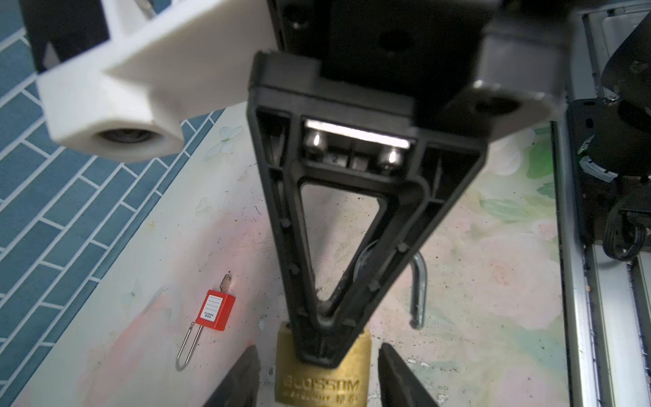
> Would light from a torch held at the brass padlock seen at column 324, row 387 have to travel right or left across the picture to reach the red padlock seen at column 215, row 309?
left
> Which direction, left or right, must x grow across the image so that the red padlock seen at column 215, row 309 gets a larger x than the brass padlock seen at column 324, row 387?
left
